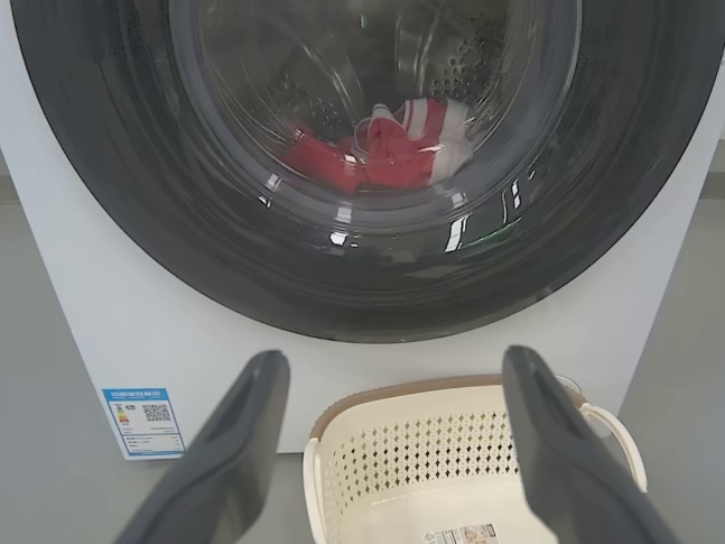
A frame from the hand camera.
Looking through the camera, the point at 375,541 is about 57.3 centimeters away.
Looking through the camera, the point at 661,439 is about 66.3 centimeters away.
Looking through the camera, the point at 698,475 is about 61.8 centimeters away.
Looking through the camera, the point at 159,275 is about 50.4 centimeters away.
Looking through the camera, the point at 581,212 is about 42.1 centimeters away.
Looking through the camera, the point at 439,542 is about 56.4 centimeters away.
